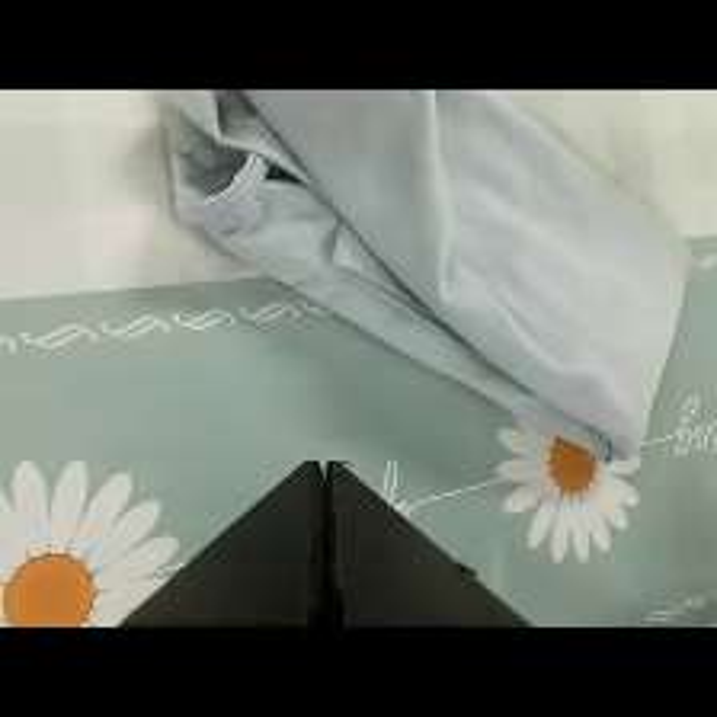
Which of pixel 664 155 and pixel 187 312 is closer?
pixel 187 312

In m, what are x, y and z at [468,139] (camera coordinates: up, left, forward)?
(0.141, -0.082, 0.467)

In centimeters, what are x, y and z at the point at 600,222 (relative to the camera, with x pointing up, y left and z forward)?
(9.9, -17.7, 51.3)

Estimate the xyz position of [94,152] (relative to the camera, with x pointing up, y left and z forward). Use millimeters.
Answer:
(103, 113, 362)

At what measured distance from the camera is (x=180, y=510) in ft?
1.194

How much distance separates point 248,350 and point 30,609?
0.505ft

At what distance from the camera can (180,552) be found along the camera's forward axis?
1.188ft

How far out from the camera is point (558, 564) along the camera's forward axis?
46.7 centimetres

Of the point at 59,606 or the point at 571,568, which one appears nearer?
the point at 59,606

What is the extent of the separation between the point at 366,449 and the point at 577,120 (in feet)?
0.893

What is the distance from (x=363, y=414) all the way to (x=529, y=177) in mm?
195

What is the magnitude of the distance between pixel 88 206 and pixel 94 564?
0.165m

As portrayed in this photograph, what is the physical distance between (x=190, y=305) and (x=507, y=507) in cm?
22.0

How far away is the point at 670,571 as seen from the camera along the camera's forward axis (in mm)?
512

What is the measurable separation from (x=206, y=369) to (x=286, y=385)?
43 millimetres

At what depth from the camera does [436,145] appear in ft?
1.492

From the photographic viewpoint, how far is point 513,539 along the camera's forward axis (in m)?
0.453

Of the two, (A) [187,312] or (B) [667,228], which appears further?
(B) [667,228]

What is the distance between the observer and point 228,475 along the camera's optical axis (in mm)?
377

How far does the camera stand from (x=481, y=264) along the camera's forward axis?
0.464m

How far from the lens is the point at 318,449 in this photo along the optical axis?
1.315 ft
